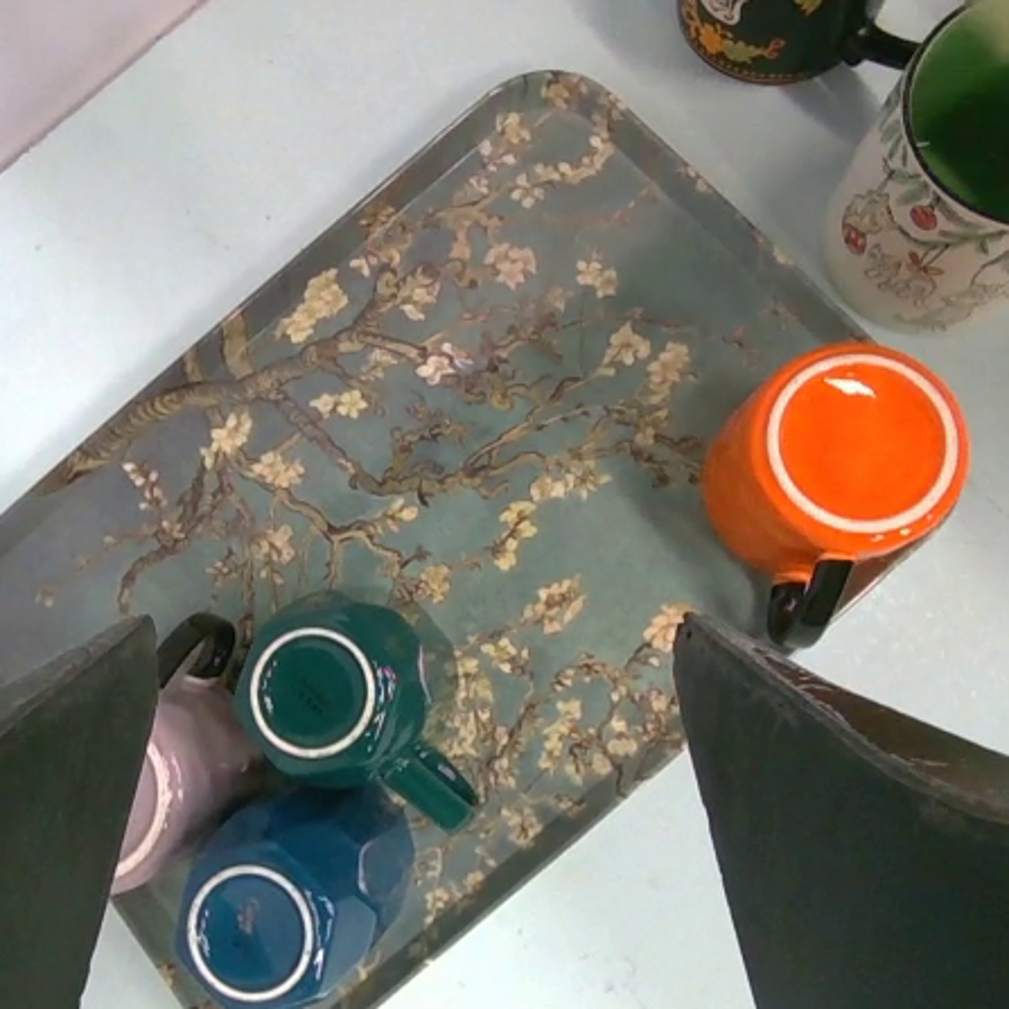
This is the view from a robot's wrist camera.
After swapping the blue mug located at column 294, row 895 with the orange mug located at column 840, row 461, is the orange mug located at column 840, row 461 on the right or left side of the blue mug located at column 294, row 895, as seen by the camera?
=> left
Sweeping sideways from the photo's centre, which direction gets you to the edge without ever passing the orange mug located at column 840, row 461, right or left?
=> left
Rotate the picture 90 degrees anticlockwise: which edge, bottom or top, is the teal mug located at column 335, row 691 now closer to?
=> bottom
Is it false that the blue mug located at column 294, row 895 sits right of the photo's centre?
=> yes
